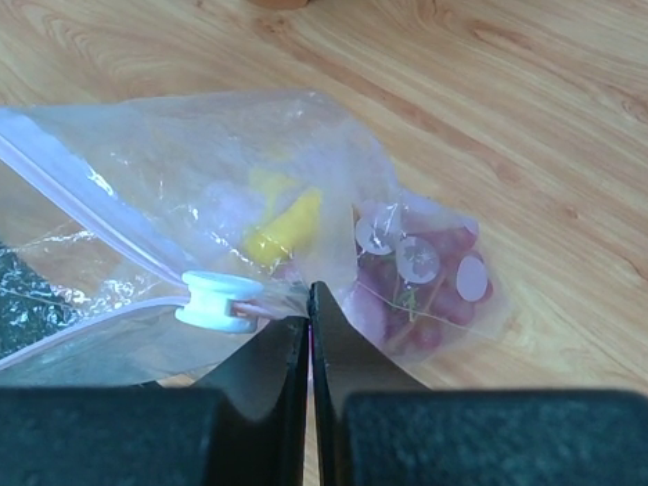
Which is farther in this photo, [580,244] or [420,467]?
[580,244]

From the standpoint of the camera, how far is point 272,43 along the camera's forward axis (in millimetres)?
440

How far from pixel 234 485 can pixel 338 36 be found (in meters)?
0.43

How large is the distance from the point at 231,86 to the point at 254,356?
0.37 metres

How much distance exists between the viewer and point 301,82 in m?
0.42

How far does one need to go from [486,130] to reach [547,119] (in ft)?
0.15

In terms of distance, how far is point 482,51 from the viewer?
0.42 meters

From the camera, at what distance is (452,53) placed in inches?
16.49

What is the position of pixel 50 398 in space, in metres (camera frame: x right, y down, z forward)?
(-0.017, 0.010, 0.034)

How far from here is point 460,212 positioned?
376 millimetres

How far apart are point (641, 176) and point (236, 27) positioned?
33.5 cm

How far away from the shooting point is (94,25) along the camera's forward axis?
1.532 feet

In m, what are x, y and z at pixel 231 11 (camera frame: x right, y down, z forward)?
(-0.080, -0.200, 0.455)

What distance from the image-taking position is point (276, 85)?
42.7 centimetres

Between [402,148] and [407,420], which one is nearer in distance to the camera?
[407,420]

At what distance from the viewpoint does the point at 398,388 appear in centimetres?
7.8

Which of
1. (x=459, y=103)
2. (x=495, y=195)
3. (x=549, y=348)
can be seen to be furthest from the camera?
(x=459, y=103)

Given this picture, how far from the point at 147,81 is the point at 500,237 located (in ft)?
1.01

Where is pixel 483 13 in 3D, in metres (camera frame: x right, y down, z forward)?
(0.129, -0.186, 0.428)

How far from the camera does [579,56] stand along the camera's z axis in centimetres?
40.6

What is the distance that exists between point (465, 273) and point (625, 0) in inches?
10.36

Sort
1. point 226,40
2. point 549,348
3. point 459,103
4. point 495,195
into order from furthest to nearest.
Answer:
point 226,40 → point 459,103 → point 495,195 → point 549,348

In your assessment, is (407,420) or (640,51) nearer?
(407,420)
